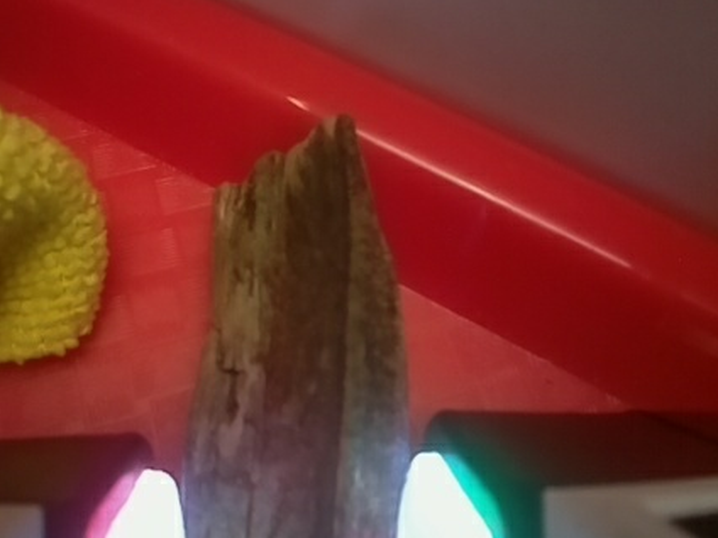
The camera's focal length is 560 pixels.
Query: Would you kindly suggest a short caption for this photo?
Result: Weathered brown piece beside a bumpy yellow object
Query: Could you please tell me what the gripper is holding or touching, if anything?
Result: It seems to have a rough brown piece between its fingers, though it isn't clear whether they are touching it.
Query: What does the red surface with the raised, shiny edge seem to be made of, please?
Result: Plastic
Query: Depth to the red textured plastic tray at column 551, row 256, please. (in inches) Tell me briefly.
Result: Approximately 3.2 inches.
